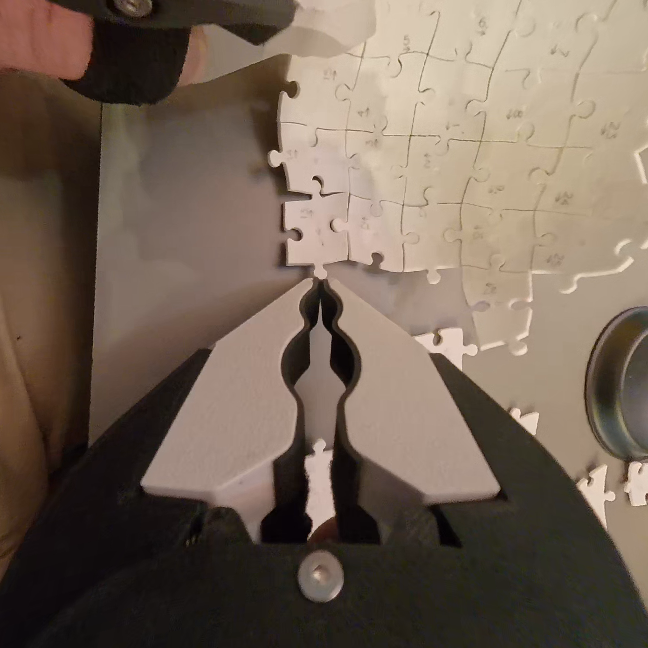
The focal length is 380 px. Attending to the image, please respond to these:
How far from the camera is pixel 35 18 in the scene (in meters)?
0.07

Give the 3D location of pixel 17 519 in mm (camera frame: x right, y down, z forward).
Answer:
(-115, 73, 141)

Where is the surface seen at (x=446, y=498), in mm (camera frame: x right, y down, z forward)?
(21, 29, 64)

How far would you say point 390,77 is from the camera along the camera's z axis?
0.14 meters

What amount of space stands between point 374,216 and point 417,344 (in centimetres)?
7.3

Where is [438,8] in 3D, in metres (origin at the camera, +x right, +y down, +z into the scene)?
(0.036, -0.099, 0.116)

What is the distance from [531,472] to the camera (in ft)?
0.22

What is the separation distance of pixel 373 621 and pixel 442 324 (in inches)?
5.58

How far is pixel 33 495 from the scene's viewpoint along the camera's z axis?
145mm

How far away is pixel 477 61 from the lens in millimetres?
124

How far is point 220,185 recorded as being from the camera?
0.14m

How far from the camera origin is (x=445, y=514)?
62 mm

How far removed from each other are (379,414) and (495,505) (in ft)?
0.08

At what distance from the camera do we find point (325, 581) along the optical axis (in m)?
0.05

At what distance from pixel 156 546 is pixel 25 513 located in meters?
0.13

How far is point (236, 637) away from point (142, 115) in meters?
0.15

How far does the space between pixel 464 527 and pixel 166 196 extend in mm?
131

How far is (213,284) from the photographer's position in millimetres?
139
